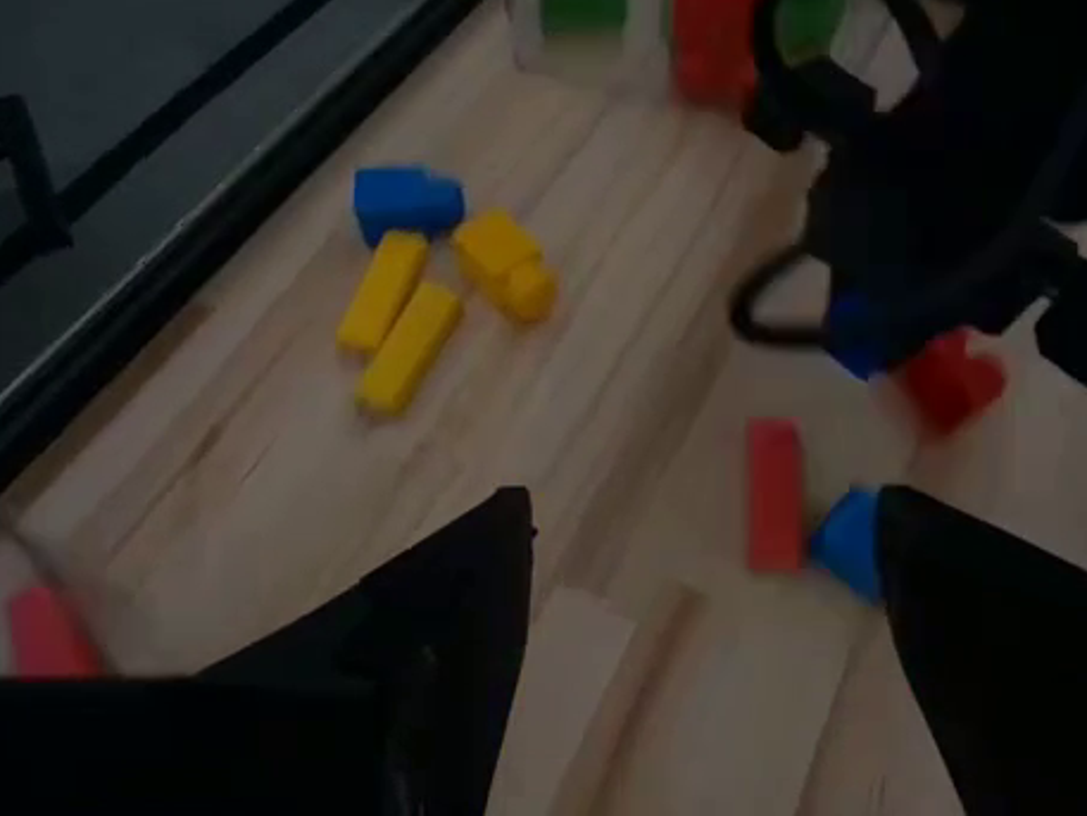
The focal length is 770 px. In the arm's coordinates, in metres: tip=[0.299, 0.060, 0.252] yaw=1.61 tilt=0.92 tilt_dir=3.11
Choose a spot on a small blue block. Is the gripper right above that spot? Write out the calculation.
Small blue block: pixel (843, 543)
Where the gripper would land: (616, 767)
Gap right in the picture: about 0.099 m
Gap up in the picture: about 0.088 m
Picture right, in the arm's axes = (cos(yaw), sin(yaw)) = (cos(1.61), sin(1.61)) = (-0.039, 0.999)
Picture up, in the arm's axes = (-sin(yaw), cos(yaw)) = (-0.999, -0.039)
Move = gap right * picture right + gap up * picture up = 0.099 * (-0.039, 0.999) + 0.088 * (-0.999, -0.039) = (-0.092, 0.095) m
Target = tip + move = (0.299, 0.060) + (-0.092, 0.095) = (0.207, 0.155) m
Distance to move = sqrt((-0.092)^2 + 0.095^2) = 0.132 m
Lined up (within 0.02 m)? 0.132 >= 0.02, so no
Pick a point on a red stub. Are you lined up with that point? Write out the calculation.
Red stub: pixel (774, 450)
Where the gripper would land: (616, 767)
Gap right in the picture: about 0.075 m
Gap up in the picture: about 0.141 m
Picture right, in the arm's axes = (cos(yaw), sin(yaw)) = (cos(1.61), sin(1.61)) = (-0.039, 0.999)
Picture up, in the arm's axes = (-sin(yaw), cos(yaw)) = (-0.999, -0.039)
Move = gap right * picture right + gap up * picture up = 0.075 * (-0.039, 0.999) + 0.141 * (-0.999, -0.039) = (-0.144, 0.069) m
Target = tip + move = (0.299, 0.060) + (-0.144, 0.069) = (0.155, 0.129) m
Distance to move = sqrt((-0.144)^2 + 0.069^2) = 0.160 m
Lined up (within 0.02 m)? 0.160 >= 0.02, so no
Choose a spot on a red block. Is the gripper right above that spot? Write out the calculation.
Red block: pixel (954, 379)
Where the gripper would land: (616, 767)
Gap right in the picture: about 0.168 m
Gap up in the picture: about 0.177 m
Picture right, in the arm's axes = (cos(yaw), sin(yaw)) = (cos(1.61), sin(1.61)) = (-0.039, 0.999)
Picture up, in the arm's axes = (-sin(yaw), cos(yaw)) = (-0.999, -0.039)
Move = gap right * picture right + gap up * picture up = 0.168 * (-0.039, 0.999) + 0.177 * (-0.999, -0.039) = (-0.183, 0.161) m
Target = tip + move = (0.299, 0.060) + (-0.183, 0.161) = (0.116, 0.221) m
Distance to move = sqrt((-0.183)^2 + 0.161^2) = 0.244 m
Lined up (within 0.02 m)? 0.244 >= 0.02, so no
